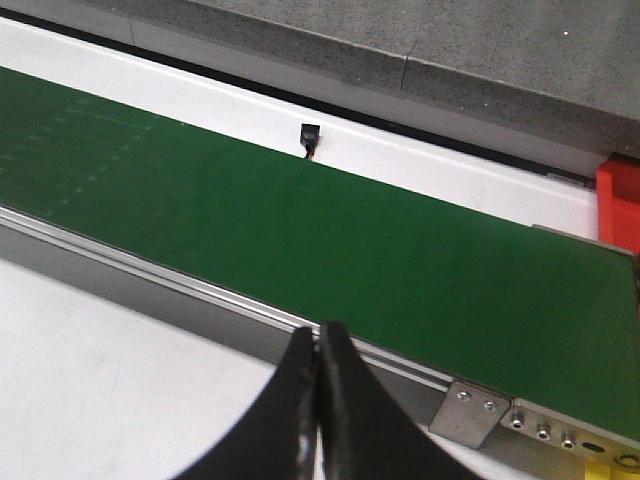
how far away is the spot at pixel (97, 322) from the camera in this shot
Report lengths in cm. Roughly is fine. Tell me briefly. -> About 37 cm from the camera.
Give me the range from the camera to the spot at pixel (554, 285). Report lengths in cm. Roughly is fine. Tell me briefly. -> Maybe 34 cm.
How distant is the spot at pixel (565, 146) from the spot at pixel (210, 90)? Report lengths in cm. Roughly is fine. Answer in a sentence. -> I get 41 cm.
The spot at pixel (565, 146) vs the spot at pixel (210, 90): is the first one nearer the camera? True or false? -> True.
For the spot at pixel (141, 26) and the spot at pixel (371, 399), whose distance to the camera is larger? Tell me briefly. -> Probably the spot at pixel (141, 26).
